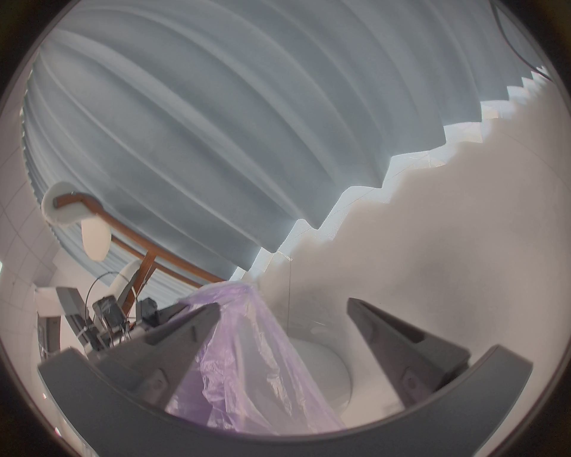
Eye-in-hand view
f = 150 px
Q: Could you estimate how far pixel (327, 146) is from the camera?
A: Around 36.5 cm.
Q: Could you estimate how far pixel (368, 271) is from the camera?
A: Around 30.0 cm.
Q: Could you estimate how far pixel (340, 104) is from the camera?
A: Around 25.5 cm.
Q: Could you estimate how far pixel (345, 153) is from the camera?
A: Around 35.5 cm.
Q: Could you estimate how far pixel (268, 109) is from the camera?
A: Around 31.8 cm.
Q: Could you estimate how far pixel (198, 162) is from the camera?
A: Around 37.6 cm.
